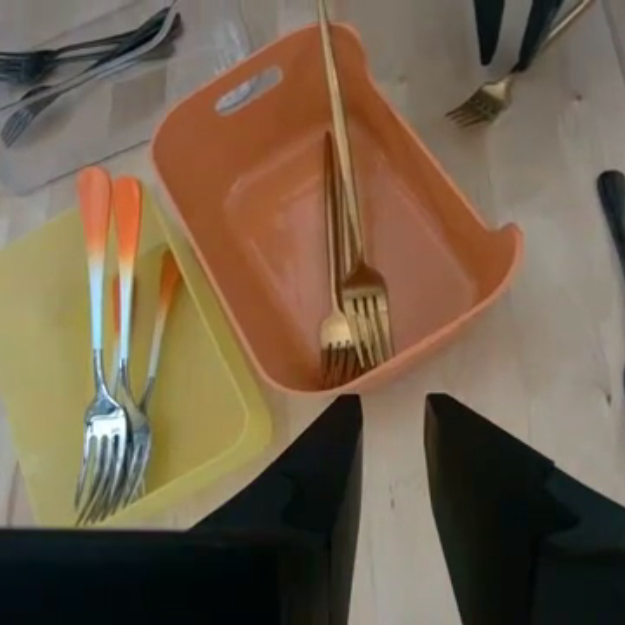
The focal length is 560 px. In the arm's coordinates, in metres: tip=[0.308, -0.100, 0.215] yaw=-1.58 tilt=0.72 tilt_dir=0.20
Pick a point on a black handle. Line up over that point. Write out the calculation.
Black handle: pixel (613, 181)
Spot straight below the gripper: (429, 486)
Offset right in the picture ≈ 0.124 m
Offset up in the picture ≈ 0.179 m
Picture right, in the arm's axes = (cos(yaw), sin(yaw)) = (cos(-1.58), sin(-1.58)) = (-0.009, -1.000)
Picture up, in the arm's axes = (-sin(yaw), cos(yaw)) = (1.000, -0.009)
Move = offset right × picture right + offset up × picture up = 0.124 × (-0.009, -1.000) + 0.179 × (1.000, -0.009) = (0.178, -0.126) m
Goal = tip + move = (0.308, -0.100) + (0.178, -0.126) = (0.486, -0.226) m
Length of the move = √(0.178² + (-0.126)²) = 0.218 m
Lined up to begin with (within 0.02 m)? 0.218 ≥ 0.02, so no
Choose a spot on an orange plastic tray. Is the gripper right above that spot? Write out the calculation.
Orange plastic tray: pixel (238, 157)
Spot straight below the gripper: (429, 486)
Offset right in the picture ≈ -0.116 m
Offset up in the picture ≈ 0.216 m
Picture right, in the arm's axes = (cos(yaw), sin(yaw)) = (cos(-1.58), sin(-1.58)) = (-0.009, -1.000)
Picture up, in the arm's axes = (-sin(yaw), cos(yaw)) = (1.000, -0.009)
Move = offset right × picture right + offset up × picture up = -0.116 × (-0.009, -1.000) + 0.216 × (1.000, -0.009) = (0.217, 0.114) m
Goal = tip + move = (0.308, -0.100) + (0.217, 0.114) = (0.525, 0.014) m
Length of the move = √(0.217² + 0.114²) = 0.245 m
Lined up (within 0.02 m)? 0.245 ≥ 0.02, so no
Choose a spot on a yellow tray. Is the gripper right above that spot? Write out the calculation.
Yellow tray: pixel (212, 419)
Spot straight below the gripper: (429, 486)
Offset right in the picture ≈ -0.132 m
Offset up in the picture ≈ 0.043 m
Picture right, in the arm's axes = (cos(yaw), sin(yaw)) = (cos(-1.58), sin(-1.58)) = (-0.009, -1.000)
Picture up, in the arm's axes = (-sin(yaw), cos(yaw)) = (1.000, -0.009)
Move = offset right × picture right + offset up × picture up = -0.132 × (-0.009, -1.000) + 0.043 × (1.000, -0.009) = (0.044, 0.132) m
Goal = tip + move = (0.308, -0.100) + (0.044, 0.132) = (0.352, 0.032) m
Length of the move = √(0.044² + 0.132²) = 0.139 m
Lined up (within 0.02 m)? 0.139 ≥ 0.02, so no
